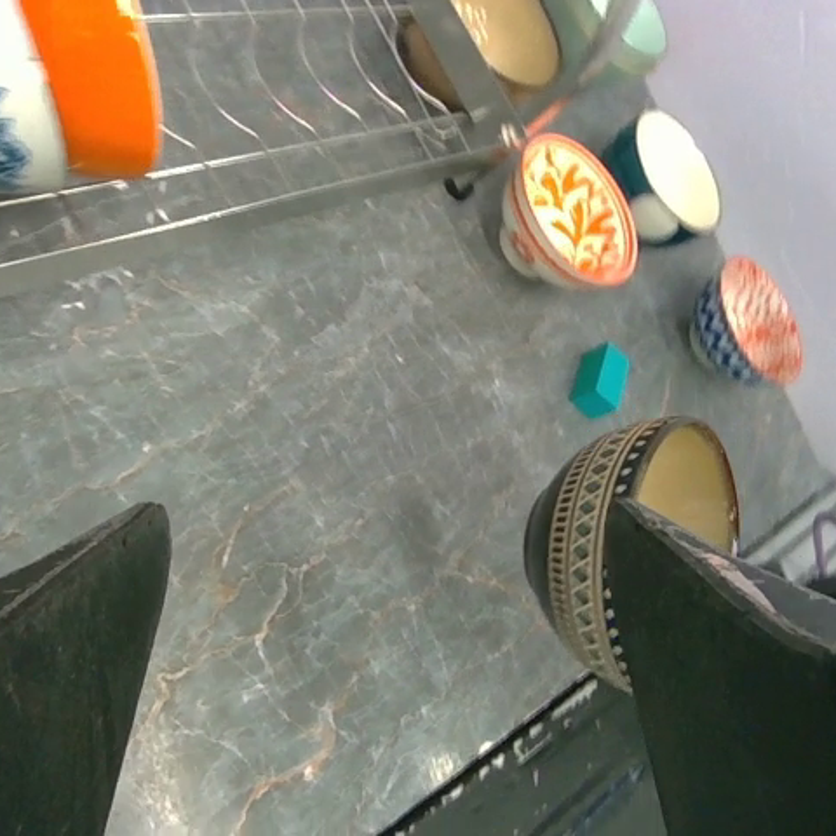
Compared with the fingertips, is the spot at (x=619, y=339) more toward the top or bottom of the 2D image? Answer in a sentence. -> The spot at (x=619, y=339) is nearer the top of the 2D image than the fingertips.
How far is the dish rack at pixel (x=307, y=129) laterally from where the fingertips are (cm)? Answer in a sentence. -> For the fingers to line up with the dish rack at pixel (x=307, y=129), the hand should shift 5.0 centimetres left.
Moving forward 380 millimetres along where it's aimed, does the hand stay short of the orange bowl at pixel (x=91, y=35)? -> No.
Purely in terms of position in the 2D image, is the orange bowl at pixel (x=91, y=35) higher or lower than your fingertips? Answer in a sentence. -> The orange bowl at pixel (x=91, y=35) is higher in the 2D image.
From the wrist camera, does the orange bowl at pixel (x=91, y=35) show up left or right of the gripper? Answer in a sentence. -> Relative to the end effector, the orange bowl at pixel (x=91, y=35) falls on the left.
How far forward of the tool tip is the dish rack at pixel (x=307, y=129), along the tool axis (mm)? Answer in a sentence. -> Depth-wise, along the approach, the dish rack at pixel (x=307, y=129) lies in front of the fingers by 361 millimetres.
